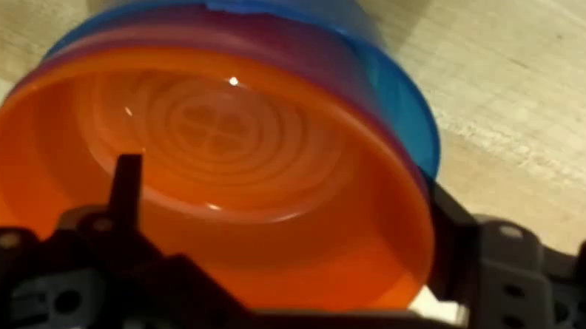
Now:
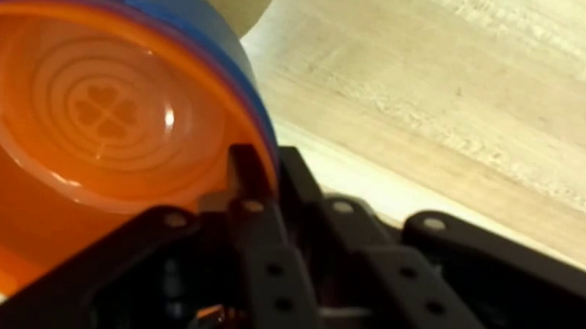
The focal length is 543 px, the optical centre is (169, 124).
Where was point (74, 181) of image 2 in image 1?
hidden
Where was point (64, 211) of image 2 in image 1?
out of view
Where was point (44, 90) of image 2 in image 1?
hidden
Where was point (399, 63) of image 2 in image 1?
hidden
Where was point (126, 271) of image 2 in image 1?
on the gripper
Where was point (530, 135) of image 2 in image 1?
out of view
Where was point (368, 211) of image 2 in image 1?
on the gripper
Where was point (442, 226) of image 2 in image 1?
on the gripper
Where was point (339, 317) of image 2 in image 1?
on the gripper
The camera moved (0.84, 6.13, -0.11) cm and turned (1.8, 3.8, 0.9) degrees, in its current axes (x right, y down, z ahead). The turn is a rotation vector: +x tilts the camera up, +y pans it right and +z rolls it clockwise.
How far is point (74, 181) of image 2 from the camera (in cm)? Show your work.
In image 1: hidden, so can't triangulate
Depth by eye ≈ 21.5 cm
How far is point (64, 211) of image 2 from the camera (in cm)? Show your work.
In image 1: out of view, so can't triangulate
Depth by eye ≈ 21.3 cm
